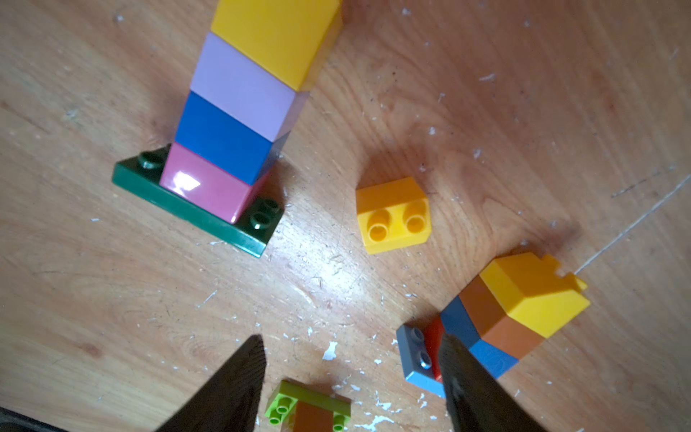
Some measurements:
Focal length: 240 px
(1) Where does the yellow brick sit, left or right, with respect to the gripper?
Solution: right
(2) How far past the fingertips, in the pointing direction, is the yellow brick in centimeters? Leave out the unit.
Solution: 3.2
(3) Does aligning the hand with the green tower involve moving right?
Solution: No.
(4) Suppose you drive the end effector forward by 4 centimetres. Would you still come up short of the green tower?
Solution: No.
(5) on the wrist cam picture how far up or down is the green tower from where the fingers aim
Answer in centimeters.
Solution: 6.5 up
